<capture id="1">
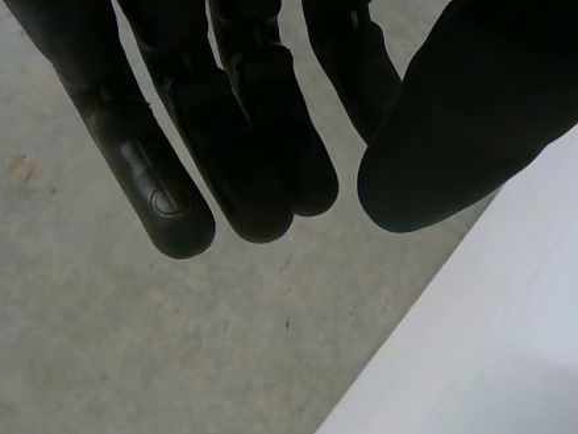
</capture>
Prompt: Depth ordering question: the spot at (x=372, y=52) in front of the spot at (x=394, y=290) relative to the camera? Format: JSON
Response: {"result": true}

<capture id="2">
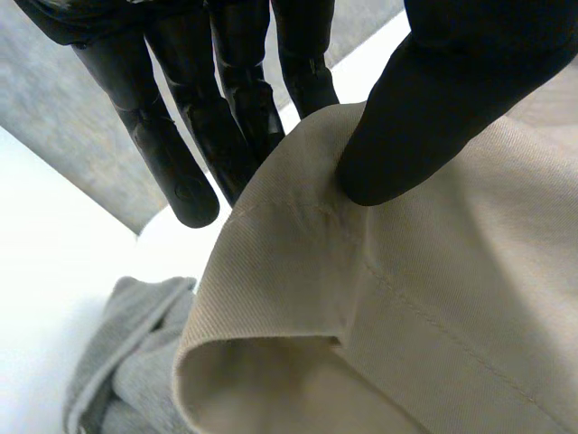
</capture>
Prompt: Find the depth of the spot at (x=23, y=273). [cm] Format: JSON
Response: {"result_cm": 43.4}

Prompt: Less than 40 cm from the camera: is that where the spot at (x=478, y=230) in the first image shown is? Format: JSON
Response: {"result": false}

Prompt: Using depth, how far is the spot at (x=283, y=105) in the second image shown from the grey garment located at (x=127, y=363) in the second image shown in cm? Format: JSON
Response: {"result_cm": 58.1}

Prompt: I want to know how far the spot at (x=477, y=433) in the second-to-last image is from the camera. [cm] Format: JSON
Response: {"result_cm": 32.6}

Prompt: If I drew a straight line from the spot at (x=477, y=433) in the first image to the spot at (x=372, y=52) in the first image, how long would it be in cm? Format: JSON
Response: {"result_cm": 27.7}

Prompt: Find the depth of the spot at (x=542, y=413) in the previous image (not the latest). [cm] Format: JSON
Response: {"result_cm": 28.9}

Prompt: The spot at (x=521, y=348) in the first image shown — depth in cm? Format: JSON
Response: {"result_cm": 34.6}

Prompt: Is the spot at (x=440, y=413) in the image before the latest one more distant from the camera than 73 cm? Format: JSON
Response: {"result": false}

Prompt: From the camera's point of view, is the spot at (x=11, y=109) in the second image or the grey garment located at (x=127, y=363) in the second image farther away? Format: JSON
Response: {"result": "spot at (x=11, y=109) in the second image"}

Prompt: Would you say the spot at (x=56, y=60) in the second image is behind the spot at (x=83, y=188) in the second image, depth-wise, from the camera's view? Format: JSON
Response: {"result": false}

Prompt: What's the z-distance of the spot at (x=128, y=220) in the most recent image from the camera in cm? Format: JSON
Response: {"result_cm": 76.2}

